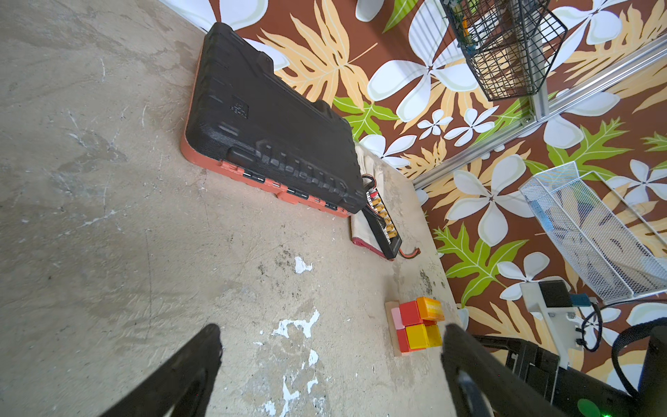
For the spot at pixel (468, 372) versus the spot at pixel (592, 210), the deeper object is the spot at pixel (592, 210).
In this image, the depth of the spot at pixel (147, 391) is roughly 6.2 centimetres.
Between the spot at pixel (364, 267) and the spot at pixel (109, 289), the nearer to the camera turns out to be the spot at pixel (109, 289).
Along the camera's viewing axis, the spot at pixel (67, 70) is 20.5 centimetres out.
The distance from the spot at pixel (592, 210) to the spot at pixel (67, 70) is 93.1 centimetres.
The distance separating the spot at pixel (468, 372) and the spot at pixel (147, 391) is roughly 9.7 centimetres.
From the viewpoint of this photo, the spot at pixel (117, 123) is 21.6 centimetres away.
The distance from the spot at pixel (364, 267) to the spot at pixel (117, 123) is 36.0 centimetres.
